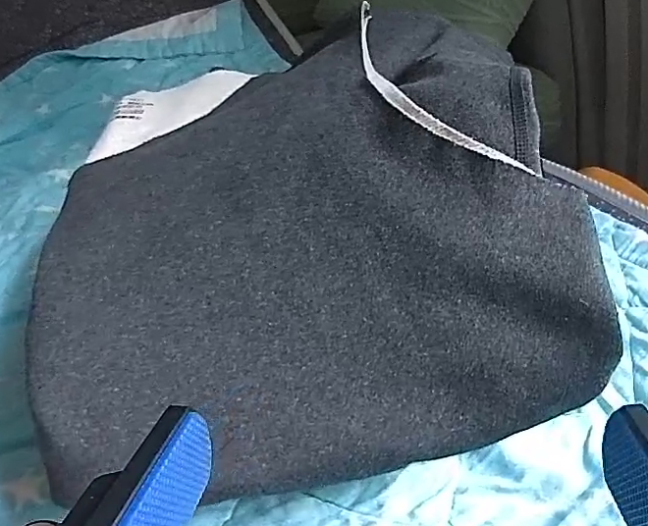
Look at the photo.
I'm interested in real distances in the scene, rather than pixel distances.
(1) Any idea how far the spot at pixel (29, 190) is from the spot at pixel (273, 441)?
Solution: 52 cm
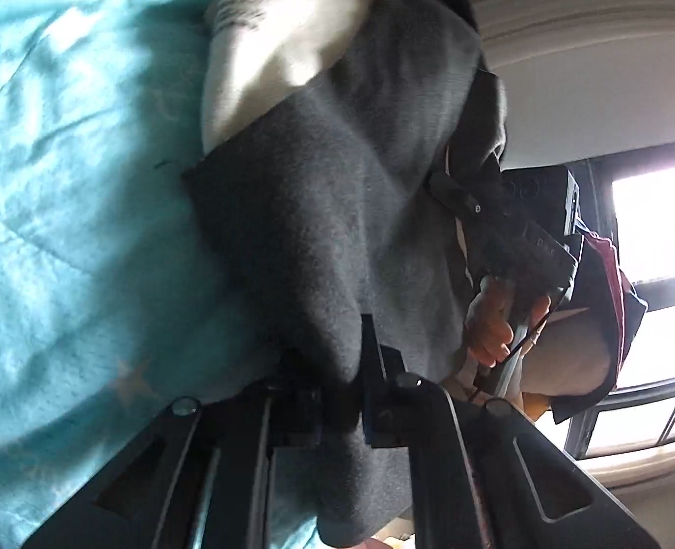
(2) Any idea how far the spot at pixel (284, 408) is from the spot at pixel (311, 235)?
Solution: 6 cm
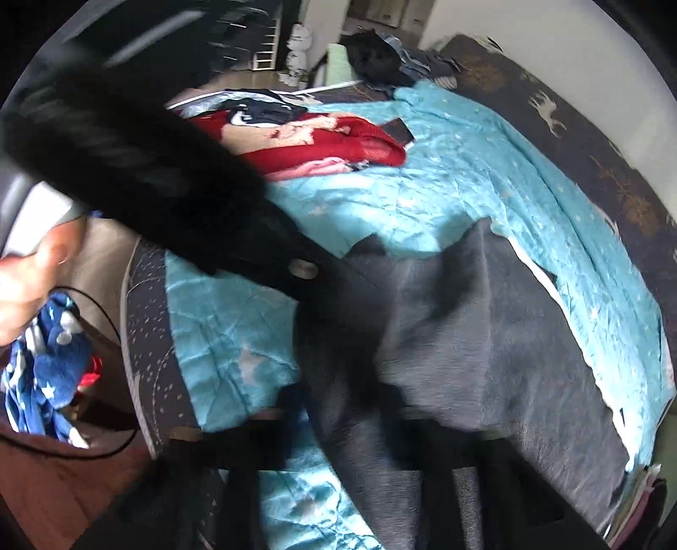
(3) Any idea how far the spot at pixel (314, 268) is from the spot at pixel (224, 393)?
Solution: 11 cm
